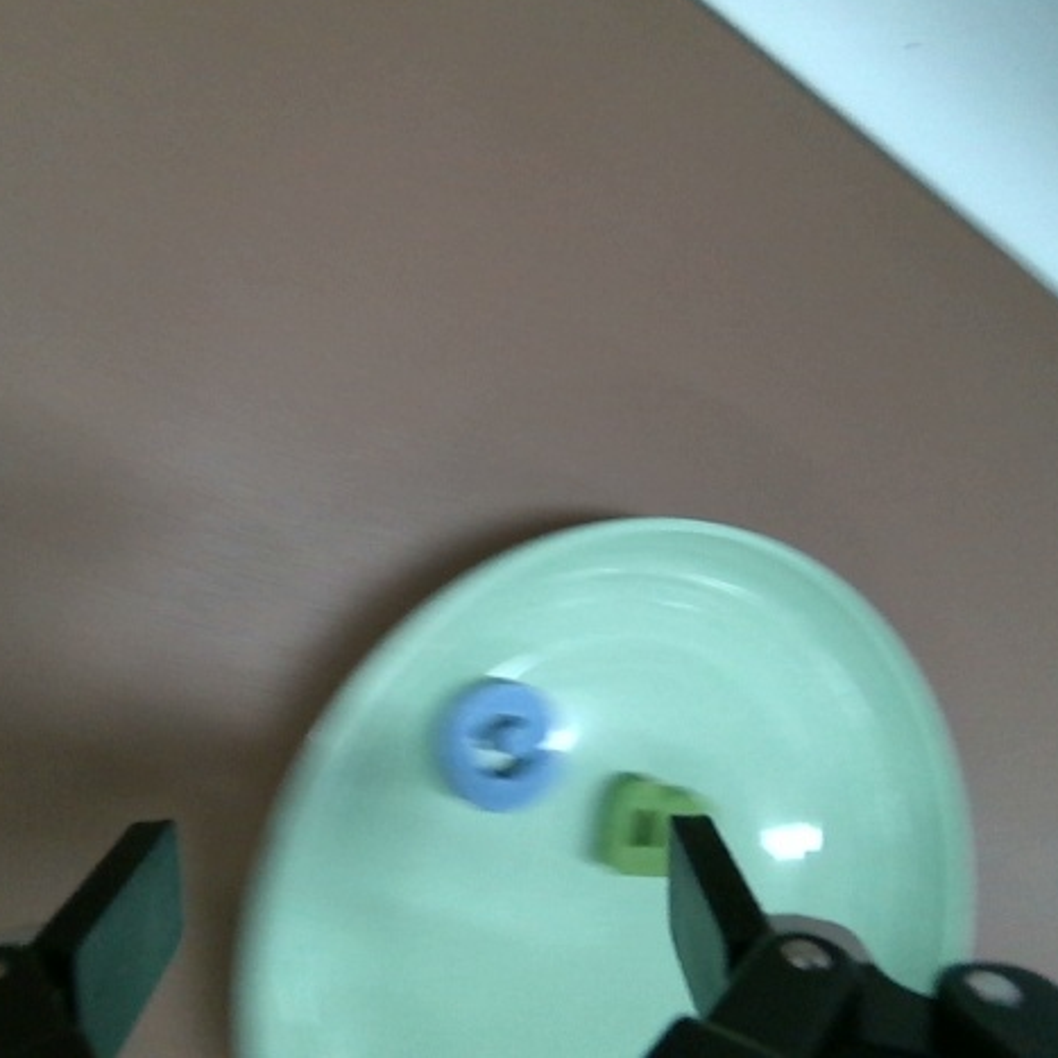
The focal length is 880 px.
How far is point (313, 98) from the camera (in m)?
0.211
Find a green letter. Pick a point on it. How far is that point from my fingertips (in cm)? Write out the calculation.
Where the fingertips would meet: pixel (423, 837), depth ~ 16.4 cm
Green letter: pixel (649, 823), depth ~ 22.6 cm
Ahead = object depth - fingertip depth = 22.6 - 16.4 = 6.2 cm
Right of the fingertips ~ 5.4 cm
Down from the fingertips ~ 1.9 cm
Straight-line distance = sqrt(ahead**2 + right**2 + down**2) = sqrt(6.2**2 + 5.4**2 + 1.9**2) = 8.4 cm
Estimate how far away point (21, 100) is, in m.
0.186
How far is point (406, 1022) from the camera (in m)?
0.201
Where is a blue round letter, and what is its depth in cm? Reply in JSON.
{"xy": [499, 744], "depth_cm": 20.8}
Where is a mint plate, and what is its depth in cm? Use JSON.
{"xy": [839, 651], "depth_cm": 23.9}
